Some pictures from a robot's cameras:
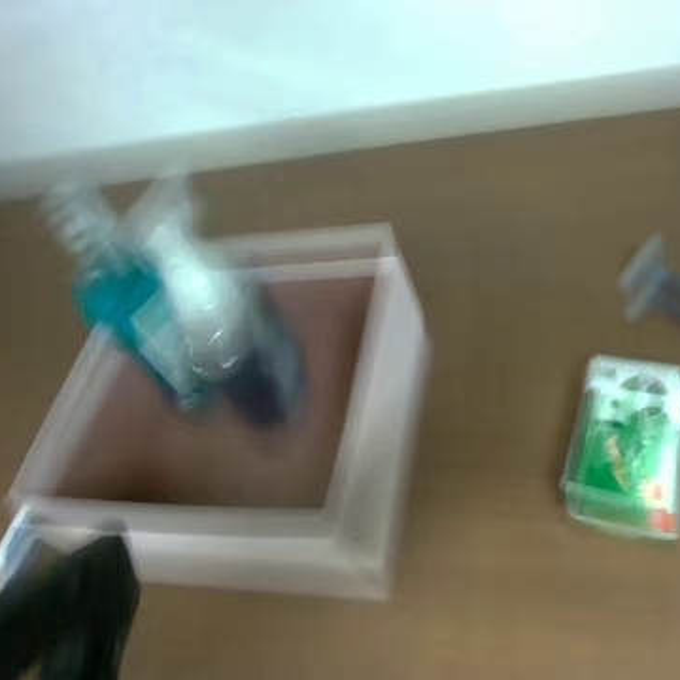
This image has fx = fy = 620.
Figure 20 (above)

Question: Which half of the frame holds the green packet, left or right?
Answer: right

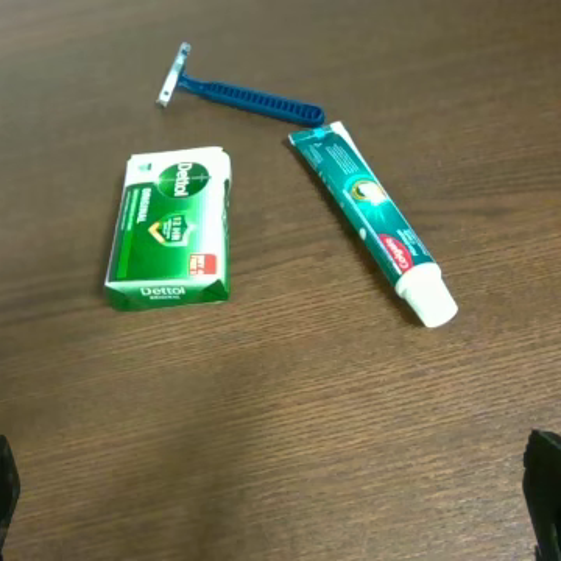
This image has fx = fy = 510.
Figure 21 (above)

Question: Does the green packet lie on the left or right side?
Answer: left

